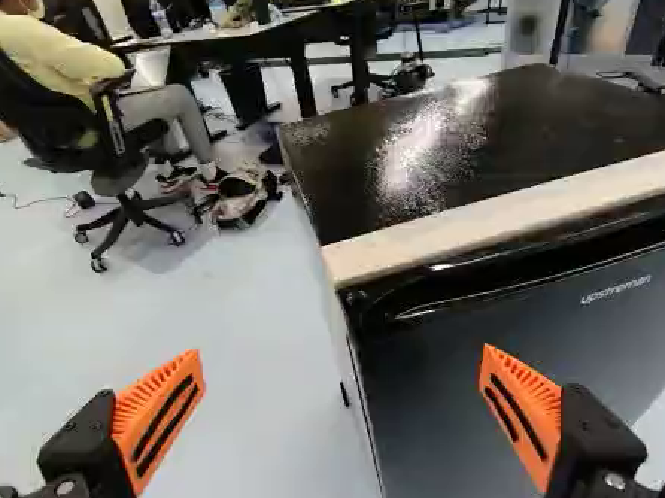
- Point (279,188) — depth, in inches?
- 89.8 inches
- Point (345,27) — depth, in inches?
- 83.1 inches
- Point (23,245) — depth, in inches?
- 89.4 inches
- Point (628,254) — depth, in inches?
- 10.9 inches
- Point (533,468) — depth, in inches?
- 4.8 inches
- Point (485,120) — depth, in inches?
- 17.8 inches
